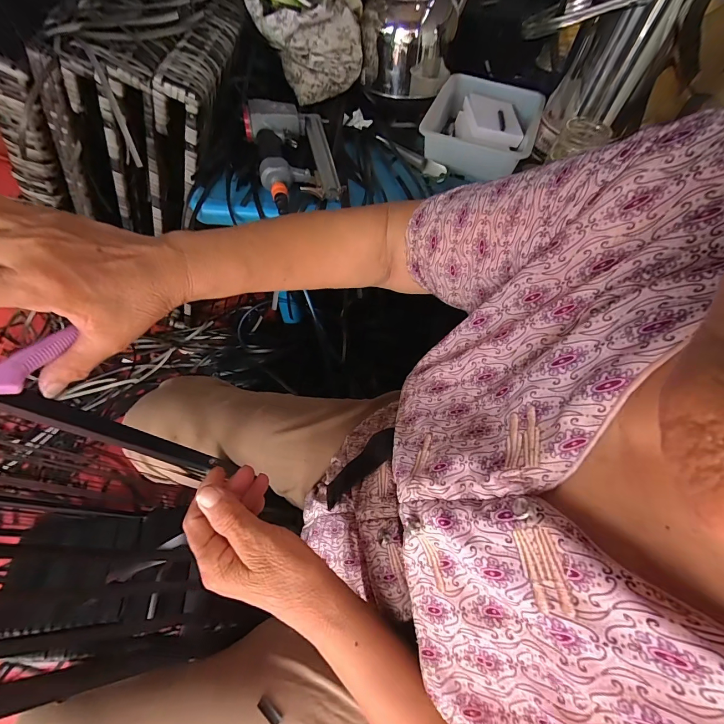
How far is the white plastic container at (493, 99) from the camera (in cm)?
71.4
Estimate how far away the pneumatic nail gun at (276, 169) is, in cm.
63.2
